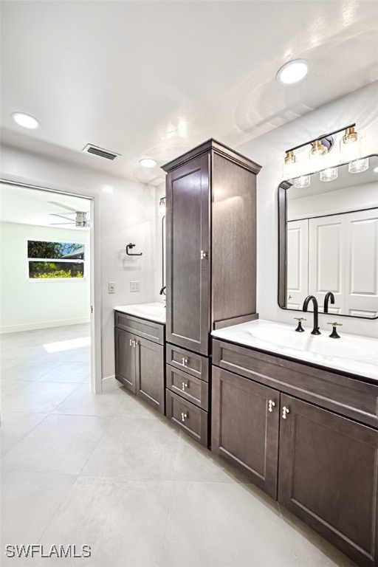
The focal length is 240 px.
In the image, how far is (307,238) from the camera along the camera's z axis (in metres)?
1.78

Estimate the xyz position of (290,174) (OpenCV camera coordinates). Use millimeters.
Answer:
(768, -824, 1840)

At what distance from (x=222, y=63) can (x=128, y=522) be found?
101 inches

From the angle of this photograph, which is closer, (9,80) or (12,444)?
(9,80)

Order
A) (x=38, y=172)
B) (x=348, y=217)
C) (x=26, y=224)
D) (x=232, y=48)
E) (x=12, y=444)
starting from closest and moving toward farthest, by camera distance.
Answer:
(x=232, y=48) → (x=348, y=217) → (x=12, y=444) → (x=38, y=172) → (x=26, y=224)

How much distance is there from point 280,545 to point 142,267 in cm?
263

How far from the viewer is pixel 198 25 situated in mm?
1146

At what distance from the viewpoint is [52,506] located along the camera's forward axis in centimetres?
140

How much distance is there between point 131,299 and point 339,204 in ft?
7.59

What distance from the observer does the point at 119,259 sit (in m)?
2.87

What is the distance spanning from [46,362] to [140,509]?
302 centimetres

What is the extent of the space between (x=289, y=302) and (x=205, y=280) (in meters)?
0.70

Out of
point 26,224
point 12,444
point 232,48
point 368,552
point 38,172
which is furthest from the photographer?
point 26,224

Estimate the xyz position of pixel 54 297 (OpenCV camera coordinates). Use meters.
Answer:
(-3.40, 0.36, 6.14)

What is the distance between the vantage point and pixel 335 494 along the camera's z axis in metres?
1.10

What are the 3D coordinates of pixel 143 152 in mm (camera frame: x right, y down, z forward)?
(-436, -1259, 2336)

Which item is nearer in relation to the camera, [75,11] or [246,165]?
[75,11]

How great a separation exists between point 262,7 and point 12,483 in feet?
9.59

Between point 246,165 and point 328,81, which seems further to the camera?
point 246,165

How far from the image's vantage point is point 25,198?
3846mm

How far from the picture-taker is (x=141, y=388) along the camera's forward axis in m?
2.43

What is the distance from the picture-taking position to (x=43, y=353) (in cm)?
417

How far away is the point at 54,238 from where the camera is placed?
6.15 meters
